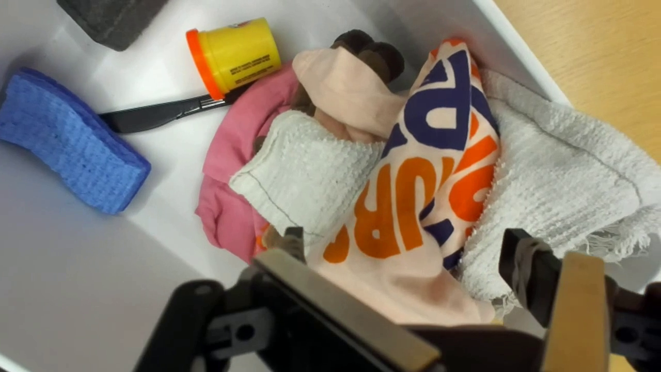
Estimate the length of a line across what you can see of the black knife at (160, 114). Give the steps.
Actual size ≈ 10.6 cm
Endpoints: (108, 125), (236, 99)
Apparent size = sqrt((236 - 108)^2 + (125 - 99)^2) = 131 px
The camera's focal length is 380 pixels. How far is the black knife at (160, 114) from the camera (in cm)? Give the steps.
Depth = focal length * actual size / apparent size = 380 * 10.6 / 131 = 30.7 cm
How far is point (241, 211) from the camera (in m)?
0.314
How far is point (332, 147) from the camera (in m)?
0.197
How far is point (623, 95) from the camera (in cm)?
33.0
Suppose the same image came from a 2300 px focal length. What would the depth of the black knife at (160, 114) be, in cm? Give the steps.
Depth = focal length * actual size / apparent size = 2300 * 10.6 / 131 = 186.1 cm
